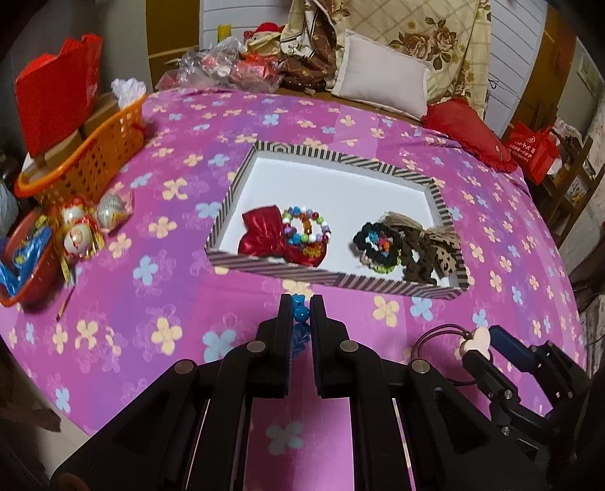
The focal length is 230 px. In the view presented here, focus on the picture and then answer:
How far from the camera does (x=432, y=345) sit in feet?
0.77

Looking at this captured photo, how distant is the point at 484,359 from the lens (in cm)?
10.9

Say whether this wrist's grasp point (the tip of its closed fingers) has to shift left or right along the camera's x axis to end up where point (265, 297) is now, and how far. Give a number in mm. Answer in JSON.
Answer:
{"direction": "left", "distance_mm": 37}

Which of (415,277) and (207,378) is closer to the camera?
(207,378)

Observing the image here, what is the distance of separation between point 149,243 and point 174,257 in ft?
0.17

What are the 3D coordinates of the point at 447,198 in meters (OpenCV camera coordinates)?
(0.309, -0.103, 0.410)

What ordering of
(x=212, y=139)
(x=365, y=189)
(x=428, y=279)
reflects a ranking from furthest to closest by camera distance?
(x=212, y=139) → (x=365, y=189) → (x=428, y=279)

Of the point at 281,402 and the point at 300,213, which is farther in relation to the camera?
the point at 300,213

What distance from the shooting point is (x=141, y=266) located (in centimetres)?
25.2

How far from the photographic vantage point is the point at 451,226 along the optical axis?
0.31m

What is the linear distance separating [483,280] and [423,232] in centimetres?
15.6

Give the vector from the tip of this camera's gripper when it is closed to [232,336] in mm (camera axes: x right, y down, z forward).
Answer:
(-69, 58, 93)

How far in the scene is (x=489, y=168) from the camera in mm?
573

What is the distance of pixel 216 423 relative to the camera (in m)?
0.05

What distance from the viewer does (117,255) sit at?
0.26m

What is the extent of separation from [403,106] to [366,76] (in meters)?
0.19

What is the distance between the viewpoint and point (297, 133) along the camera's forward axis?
47.2 cm

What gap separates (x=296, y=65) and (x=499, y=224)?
853 millimetres

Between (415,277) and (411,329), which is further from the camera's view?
(415,277)

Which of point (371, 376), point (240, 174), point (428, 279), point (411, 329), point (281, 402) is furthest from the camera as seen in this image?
point (240, 174)

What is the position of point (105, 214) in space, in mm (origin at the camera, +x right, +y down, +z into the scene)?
(-279, -47, 249)

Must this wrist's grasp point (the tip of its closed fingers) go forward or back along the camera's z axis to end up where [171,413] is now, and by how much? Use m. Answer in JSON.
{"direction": "back", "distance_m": 0.084}

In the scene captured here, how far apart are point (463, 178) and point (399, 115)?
0.45 metres

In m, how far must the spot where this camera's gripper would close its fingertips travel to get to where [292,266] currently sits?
0.11

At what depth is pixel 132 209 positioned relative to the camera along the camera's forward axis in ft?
0.98

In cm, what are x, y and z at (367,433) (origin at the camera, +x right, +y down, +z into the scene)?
(1.8, 4.8, 4.4)

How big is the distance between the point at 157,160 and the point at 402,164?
513mm
